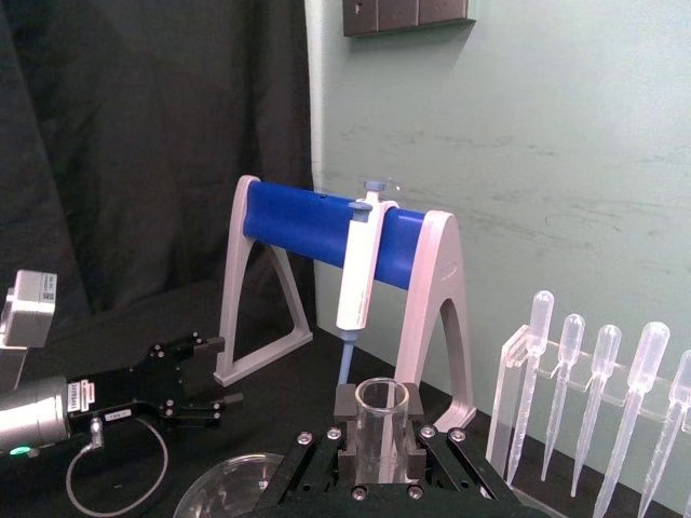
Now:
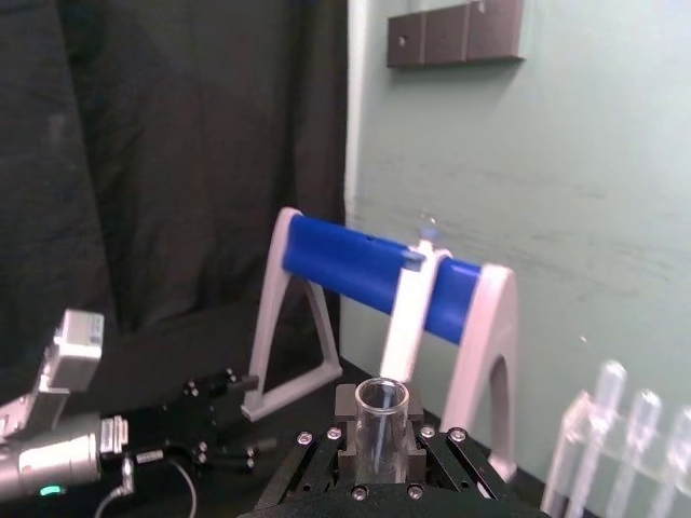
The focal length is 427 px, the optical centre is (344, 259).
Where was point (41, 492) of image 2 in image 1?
[11, 453]
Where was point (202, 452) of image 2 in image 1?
[169, 407]
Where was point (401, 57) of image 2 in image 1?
[356, 25]
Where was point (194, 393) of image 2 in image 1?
[160, 355]
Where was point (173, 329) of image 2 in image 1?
[145, 308]
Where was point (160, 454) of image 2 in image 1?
[128, 413]
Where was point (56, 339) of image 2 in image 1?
[9, 297]
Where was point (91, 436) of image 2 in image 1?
[57, 397]
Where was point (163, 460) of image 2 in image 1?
[131, 418]
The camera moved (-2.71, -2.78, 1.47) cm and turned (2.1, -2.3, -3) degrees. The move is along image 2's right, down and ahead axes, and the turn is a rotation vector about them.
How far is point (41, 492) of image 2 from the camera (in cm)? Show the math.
Match in image 1: (11, 453)
Lens distortion: small
Corrected for the turn = (11, 453) rotated by (-2.1, 2.3, 3) degrees = (23, 449)
Parallax in y = 449 - 492 = -43 px
Pixels from centre = 449 - 259 = 190 px
Depth = (focal length · move down - pixels from centre · move ahead) / parallax = (427 · (-2.78) - 190 · 1.47) / (-43) = (-1187.06 - 279.3) / (-43) = -1466.36 / (-43) = 34.1 cm
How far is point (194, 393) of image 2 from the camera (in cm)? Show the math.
Match in image 1: (160, 355)
Lens distortion: small
Corrected for the turn = (160, 355) rotated by (-2.1, 2.3, 3) degrees = (173, 361)
Parallax in y = 361 - 393 = -32 px
Pixels from centre = 361 - 259 = 102 px
Depth = (focal length · move down - pixels from centre · move ahead) / parallax = (427 · (-2.78) - 102 · 1.47) / (-32) = (-1187.06 - 149.94) / (-32) = -1337 / (-32) = 41.8 cm
